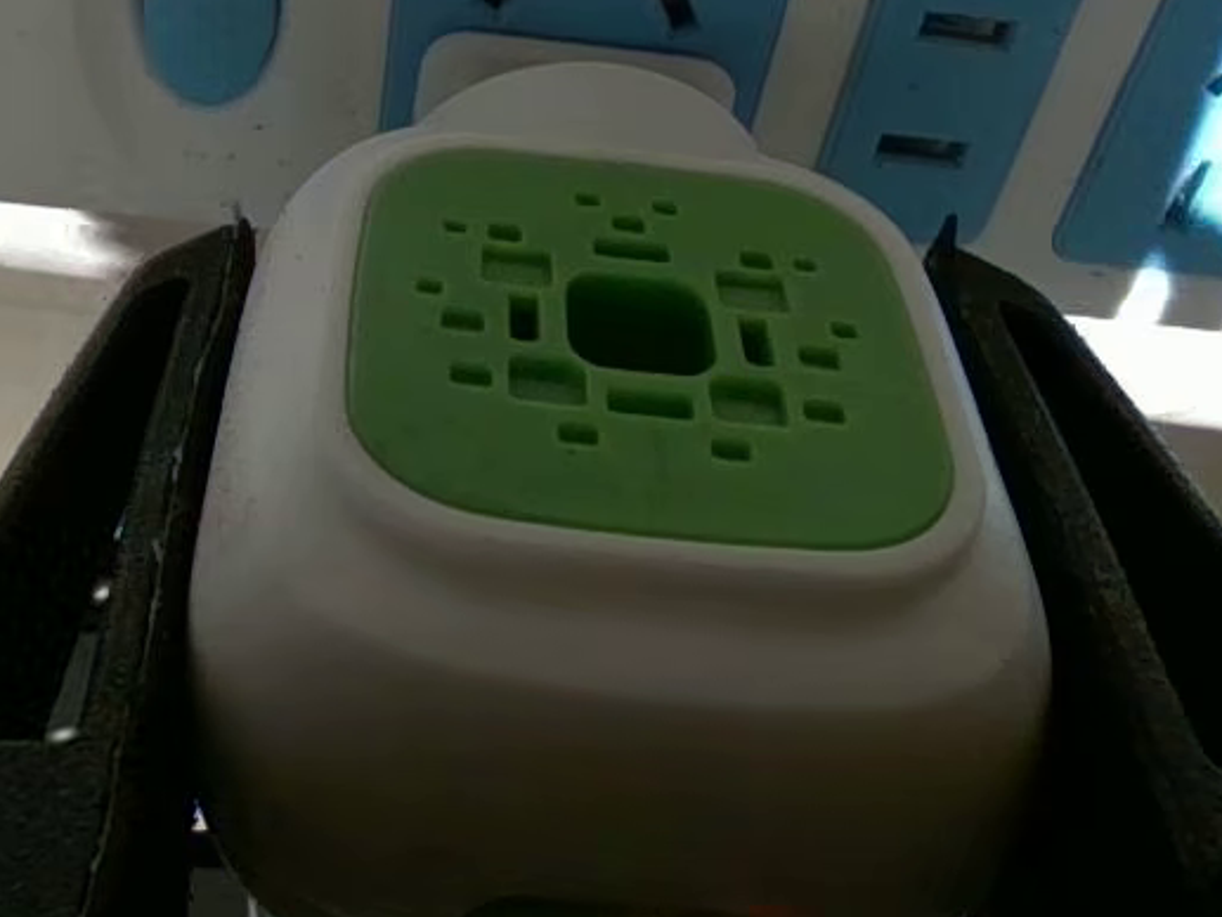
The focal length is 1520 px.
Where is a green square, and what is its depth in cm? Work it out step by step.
Position in the image: (641, 369)
Edge pixels: (350, 317), (930, 382)
Apparent size = √((930 - 350)² + (382 - 317)²) = 584 px
Actual size ≈ 3.4 cm
Distance from the camera = focal length × actual size / apparent size = 1520 × 3.4 / 584 = 8.8 cm
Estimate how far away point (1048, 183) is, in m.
0.156
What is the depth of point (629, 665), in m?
0.077
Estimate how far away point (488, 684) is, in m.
0.076
